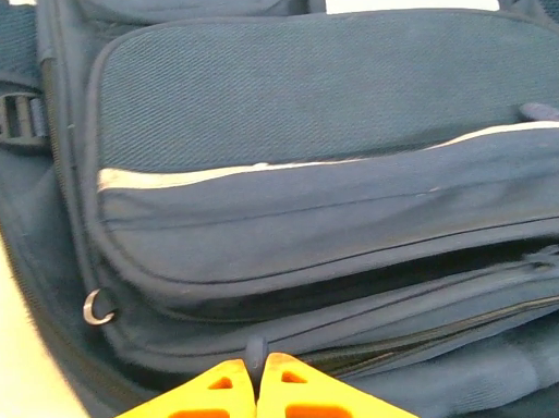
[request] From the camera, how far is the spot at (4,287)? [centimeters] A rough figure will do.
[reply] around 19 centimeters
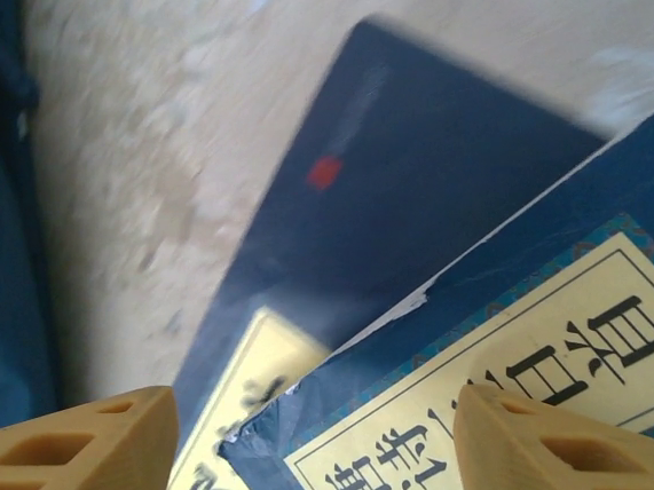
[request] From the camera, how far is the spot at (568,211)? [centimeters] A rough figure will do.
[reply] around 9 centimeters
